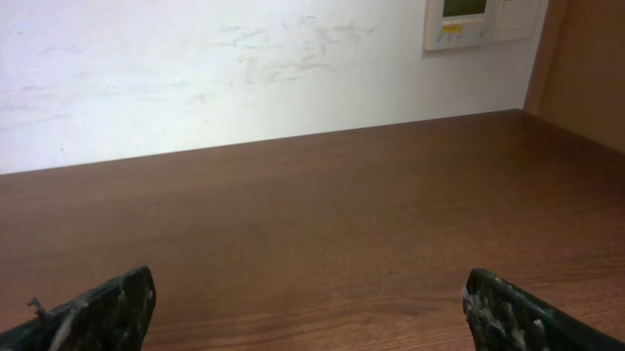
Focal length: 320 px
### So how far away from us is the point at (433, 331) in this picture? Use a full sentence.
The range from the camera to the point at (433, 331) is 25.7 centimeters.

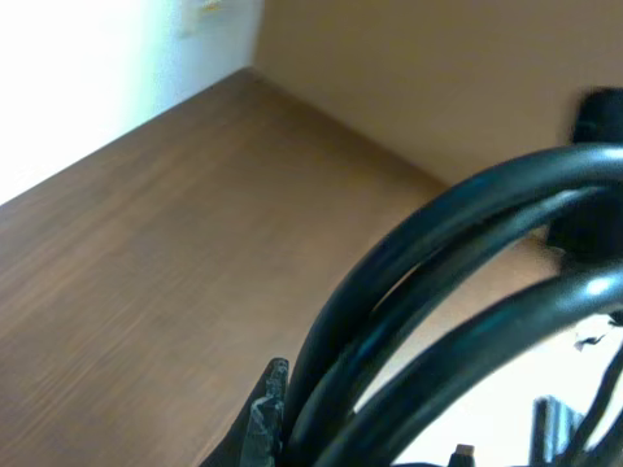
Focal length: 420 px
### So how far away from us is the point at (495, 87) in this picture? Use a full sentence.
The range from the camera to the point at (495, 87) is 71.6 centimeters.

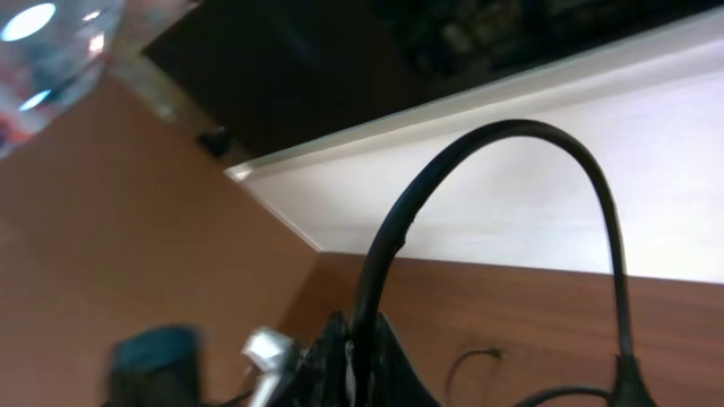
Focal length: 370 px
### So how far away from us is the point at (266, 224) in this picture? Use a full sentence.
The range from the camera to the point at (266, 224) is 113.0 centimeters.

